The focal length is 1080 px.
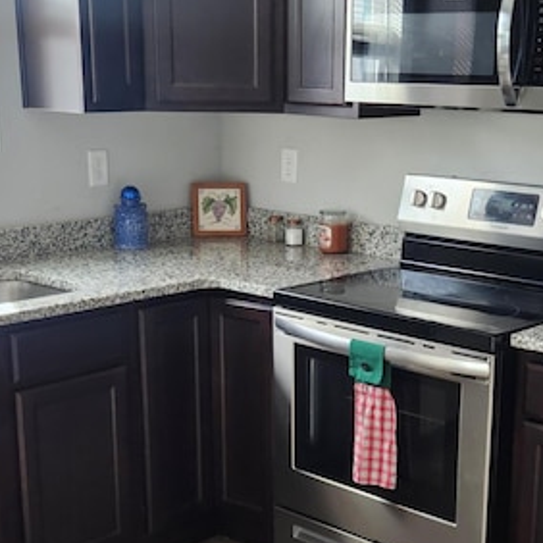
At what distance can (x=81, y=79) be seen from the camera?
11.2ft

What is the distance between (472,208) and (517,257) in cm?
22

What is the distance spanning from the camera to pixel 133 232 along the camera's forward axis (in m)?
3.85

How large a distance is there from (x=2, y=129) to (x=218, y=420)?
45.5 inches

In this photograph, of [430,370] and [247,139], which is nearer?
[430,370]

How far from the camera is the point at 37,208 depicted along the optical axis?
3694mm

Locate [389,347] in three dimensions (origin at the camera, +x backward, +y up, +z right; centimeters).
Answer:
(-279, -20, 31)

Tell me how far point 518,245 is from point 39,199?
160 cm

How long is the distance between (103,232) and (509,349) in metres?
1.77

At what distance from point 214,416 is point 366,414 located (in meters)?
0.76

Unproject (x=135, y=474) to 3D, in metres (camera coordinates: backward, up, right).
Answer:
(-3.31, -0.63, -0.42)

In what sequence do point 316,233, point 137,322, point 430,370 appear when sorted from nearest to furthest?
point 430,370, point 137,322, point 316,233

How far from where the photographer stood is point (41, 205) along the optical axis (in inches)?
146

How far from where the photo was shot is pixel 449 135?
11.3 feet

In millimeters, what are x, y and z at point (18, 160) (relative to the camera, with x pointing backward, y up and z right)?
(-3624, 353, -819)

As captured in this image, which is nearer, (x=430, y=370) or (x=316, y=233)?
(x=430, y=370)

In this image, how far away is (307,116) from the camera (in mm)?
3815

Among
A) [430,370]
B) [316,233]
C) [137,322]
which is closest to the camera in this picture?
[430,370]

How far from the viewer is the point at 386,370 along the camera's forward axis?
2.81 metres

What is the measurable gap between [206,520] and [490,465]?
4.09 feet

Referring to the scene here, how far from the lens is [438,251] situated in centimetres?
340

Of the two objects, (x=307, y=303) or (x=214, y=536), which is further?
(x=214, y=536)

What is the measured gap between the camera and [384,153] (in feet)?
12.0
